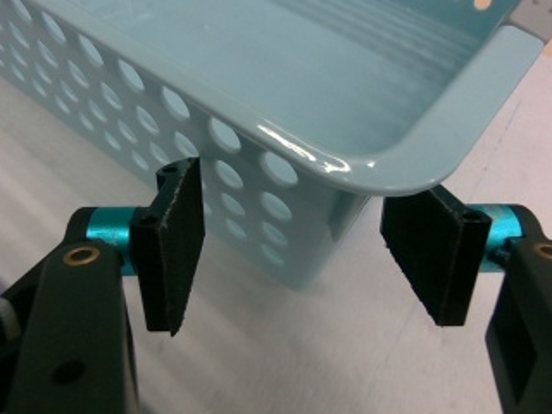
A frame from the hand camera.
the surface at (223, 232) depth (cm): 14.0
the surface at (0, 225) camera range (cm): 14.6
distant one of the surface at (444, 370), the surface at (406, 69): surface at (406, 69)
the surface at (228, 295) z distance from camera (cm): 13.9
distance camera to the surface at (173, 43) (cm): 20.6
